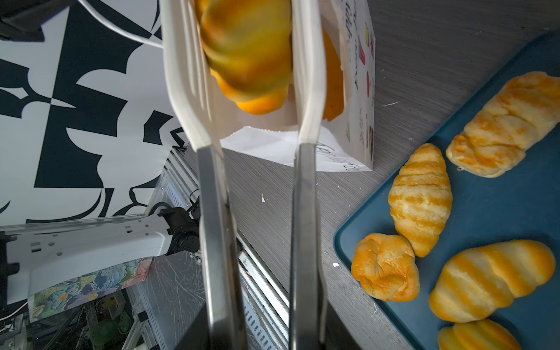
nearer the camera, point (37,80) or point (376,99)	point (376,99)
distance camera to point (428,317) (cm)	27.4
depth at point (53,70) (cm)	39.0
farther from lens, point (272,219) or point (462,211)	point (272,219)
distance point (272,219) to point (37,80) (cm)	53.4
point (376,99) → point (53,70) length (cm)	61.6
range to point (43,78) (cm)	38.7
